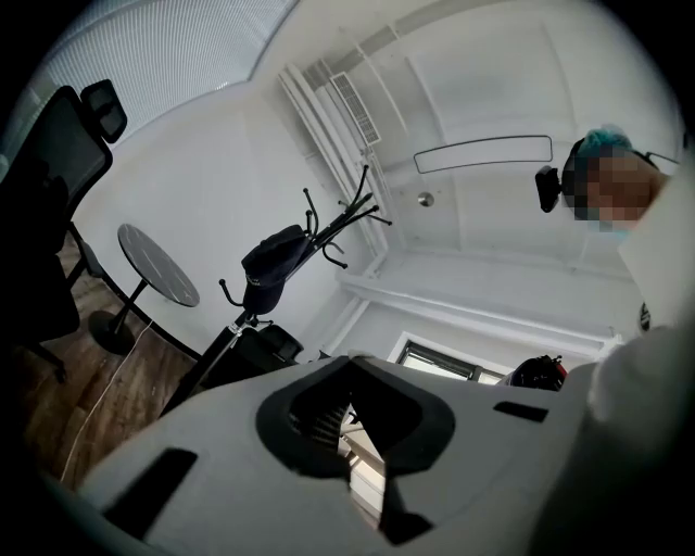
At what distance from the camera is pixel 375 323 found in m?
2.148

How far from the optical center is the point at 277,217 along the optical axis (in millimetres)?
1761

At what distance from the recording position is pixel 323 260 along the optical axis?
2290 millimetres

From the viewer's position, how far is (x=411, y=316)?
2.024 m

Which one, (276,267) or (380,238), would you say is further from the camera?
(380,238)

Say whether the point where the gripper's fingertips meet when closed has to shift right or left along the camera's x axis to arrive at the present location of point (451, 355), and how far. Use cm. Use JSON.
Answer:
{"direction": "right", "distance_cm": 117.7}

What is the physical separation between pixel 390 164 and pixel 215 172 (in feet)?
7.150

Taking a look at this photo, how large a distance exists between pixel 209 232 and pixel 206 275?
1.366 ft

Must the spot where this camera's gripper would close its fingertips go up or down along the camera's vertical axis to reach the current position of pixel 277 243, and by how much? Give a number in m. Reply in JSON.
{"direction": "up", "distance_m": 0.138}

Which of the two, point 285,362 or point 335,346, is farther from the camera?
point 335,346

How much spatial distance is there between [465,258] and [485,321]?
1296 mm

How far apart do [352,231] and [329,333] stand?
5.248 ft

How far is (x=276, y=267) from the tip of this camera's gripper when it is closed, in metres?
0.355

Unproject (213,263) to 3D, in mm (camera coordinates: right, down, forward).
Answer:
(-1332, -129, 1356)

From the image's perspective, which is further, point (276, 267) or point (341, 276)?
point (341, 276)

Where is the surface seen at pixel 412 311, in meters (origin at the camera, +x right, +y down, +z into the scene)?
(0.739, 0.402, 1.797)

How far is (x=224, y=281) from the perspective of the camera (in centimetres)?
43.8

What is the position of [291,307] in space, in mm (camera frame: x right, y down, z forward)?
(-729, 409, 2037)

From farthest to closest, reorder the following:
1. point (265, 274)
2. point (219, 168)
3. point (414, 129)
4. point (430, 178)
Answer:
point (430, 178) → point (414, 129) → point (219, 168) → point (265, 274)

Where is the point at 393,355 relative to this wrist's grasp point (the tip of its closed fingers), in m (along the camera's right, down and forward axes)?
(0.539, 0.899, 1.706)

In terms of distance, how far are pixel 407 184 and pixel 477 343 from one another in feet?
7.274

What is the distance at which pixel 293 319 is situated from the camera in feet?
6.820

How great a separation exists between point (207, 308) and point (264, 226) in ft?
3.488

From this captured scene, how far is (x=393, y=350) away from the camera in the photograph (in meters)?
1.805

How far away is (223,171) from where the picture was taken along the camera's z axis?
1265 mm

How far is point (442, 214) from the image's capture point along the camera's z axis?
80.83 inches

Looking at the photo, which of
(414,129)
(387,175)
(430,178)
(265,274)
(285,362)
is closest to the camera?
(265,274)
